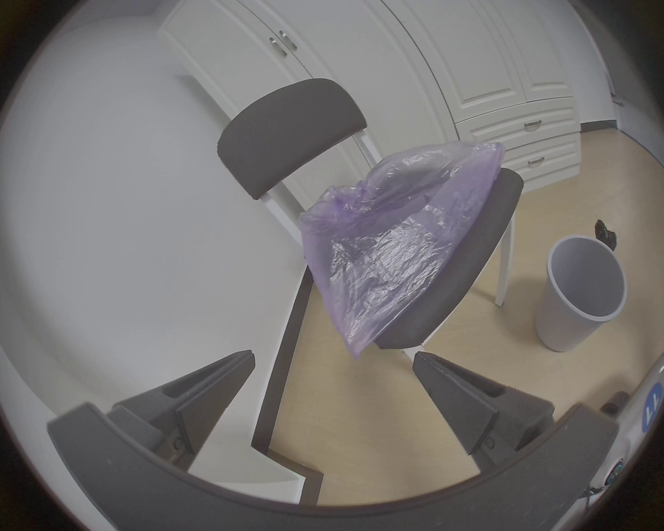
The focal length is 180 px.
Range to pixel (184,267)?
52.6 centimeters
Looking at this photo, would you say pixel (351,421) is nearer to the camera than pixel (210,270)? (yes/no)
yes
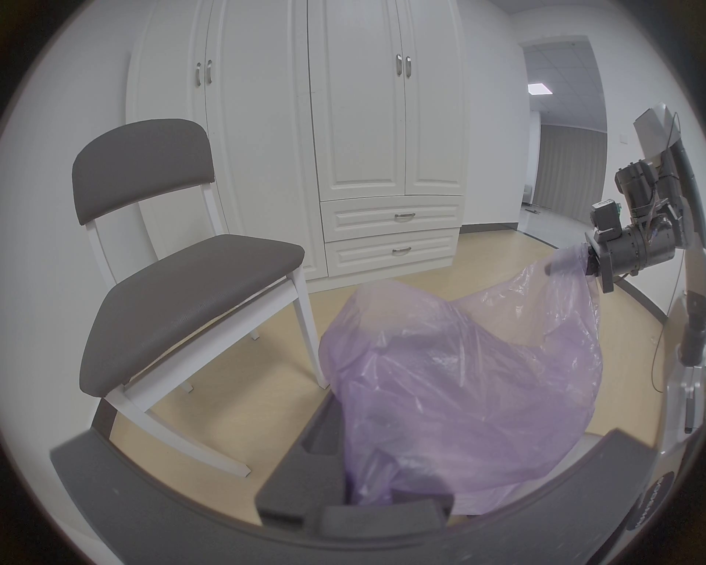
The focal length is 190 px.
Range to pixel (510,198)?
167.8 centimeters
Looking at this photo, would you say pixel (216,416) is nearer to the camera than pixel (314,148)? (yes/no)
yes
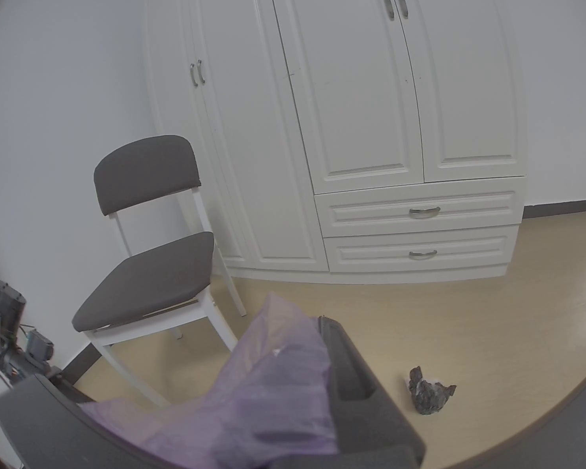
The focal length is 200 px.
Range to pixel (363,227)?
74.3 centimeters
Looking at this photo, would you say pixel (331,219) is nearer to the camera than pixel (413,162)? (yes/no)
no
